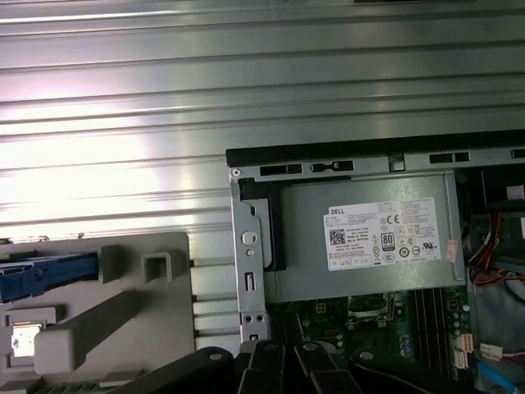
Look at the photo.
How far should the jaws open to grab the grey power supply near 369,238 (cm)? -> 7.6 cm
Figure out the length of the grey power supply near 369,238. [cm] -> 12.1 cm
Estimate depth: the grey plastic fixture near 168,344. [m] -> 0.360 m
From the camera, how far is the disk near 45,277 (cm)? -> 24.6 cm
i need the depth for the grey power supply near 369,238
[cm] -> 21.8 cm
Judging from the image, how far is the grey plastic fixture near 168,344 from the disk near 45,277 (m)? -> 0.164 m
